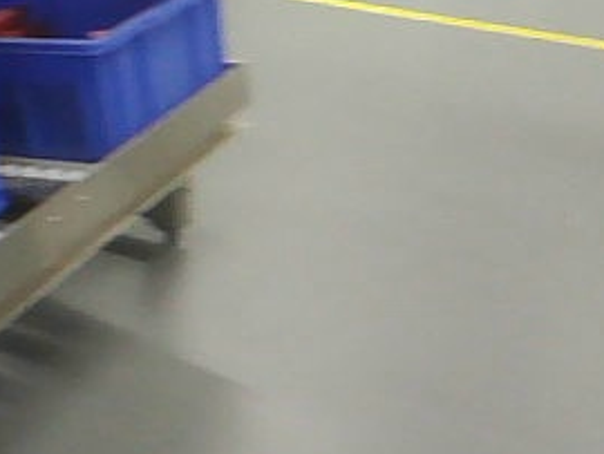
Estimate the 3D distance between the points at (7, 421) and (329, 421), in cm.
43.1
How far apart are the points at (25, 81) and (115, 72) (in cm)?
13.8
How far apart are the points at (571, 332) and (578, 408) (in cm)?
19.1
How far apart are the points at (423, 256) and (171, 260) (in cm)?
42.6
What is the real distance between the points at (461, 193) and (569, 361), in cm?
51.9
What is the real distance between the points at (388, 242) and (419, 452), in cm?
54.4
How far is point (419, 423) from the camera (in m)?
1.46
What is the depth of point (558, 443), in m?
1.42
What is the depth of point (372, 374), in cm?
153.9
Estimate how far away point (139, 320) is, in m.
1.69
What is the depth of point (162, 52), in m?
1.42
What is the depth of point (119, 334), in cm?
166.4
